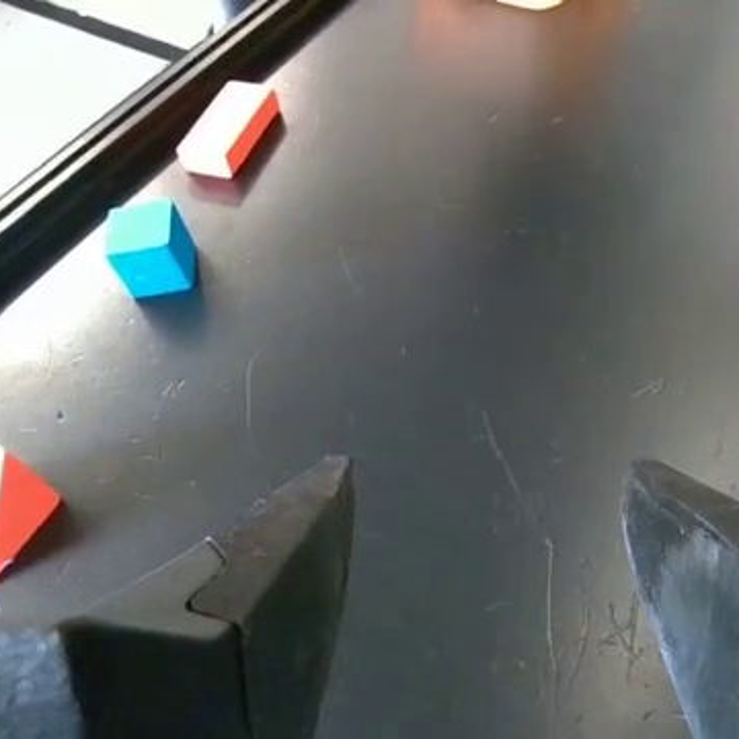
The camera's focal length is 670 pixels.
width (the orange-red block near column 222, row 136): 3.2 cm.
